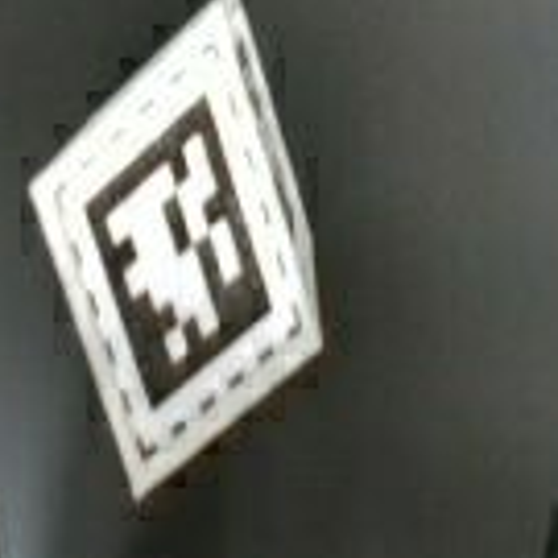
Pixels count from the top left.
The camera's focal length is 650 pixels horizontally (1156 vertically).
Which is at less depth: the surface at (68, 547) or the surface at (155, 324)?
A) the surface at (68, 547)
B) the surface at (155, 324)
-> B) the surface at (155, 324)
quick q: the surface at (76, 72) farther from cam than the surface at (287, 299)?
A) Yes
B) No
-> A) Yes
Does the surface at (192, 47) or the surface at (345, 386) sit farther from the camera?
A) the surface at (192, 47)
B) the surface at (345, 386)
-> B) the surface at (345, 386)
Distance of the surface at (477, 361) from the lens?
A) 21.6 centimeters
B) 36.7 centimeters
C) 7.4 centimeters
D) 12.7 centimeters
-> D) 12.7 centimeters
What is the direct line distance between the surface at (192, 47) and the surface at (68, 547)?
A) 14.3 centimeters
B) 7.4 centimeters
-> B) 7.4 centimeters
